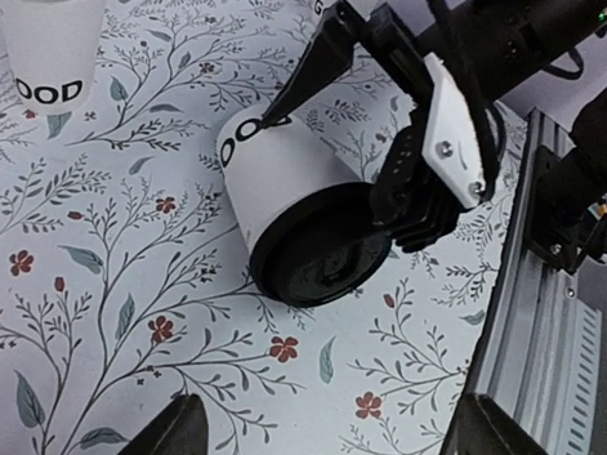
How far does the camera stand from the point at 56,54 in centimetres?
24.8

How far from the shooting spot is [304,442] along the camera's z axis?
0.753 feet

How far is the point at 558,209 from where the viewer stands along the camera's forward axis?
420 millimetres

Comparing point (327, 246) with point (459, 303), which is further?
point (459, 303)

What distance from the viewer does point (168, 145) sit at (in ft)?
1.043

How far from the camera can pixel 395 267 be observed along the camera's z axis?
324mm

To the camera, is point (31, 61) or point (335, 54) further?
point (31, 61)

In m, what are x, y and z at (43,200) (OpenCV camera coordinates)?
(-0.172, -0.015, 0.257)

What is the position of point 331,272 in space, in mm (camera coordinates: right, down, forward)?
(15, 25, 241)

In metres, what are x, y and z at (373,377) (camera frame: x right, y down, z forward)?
(0.043, 0.095, 0.267)

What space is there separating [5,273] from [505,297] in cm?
37.0

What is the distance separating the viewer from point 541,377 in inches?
12.02

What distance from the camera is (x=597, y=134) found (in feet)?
1.158

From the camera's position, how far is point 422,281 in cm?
32.5

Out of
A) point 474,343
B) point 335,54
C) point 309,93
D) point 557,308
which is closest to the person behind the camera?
point 335,54

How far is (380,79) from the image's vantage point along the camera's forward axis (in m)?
0.474

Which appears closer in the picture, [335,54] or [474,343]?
[335,54]

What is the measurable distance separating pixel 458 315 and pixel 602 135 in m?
0.231

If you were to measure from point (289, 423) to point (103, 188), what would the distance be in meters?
0.191

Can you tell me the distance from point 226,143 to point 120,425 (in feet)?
0.593

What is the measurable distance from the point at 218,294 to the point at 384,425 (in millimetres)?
130

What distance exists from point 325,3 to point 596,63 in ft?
1.326

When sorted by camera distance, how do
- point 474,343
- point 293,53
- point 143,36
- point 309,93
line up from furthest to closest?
point 293,53 → point 143,36 → point 474,343 → point 309,93
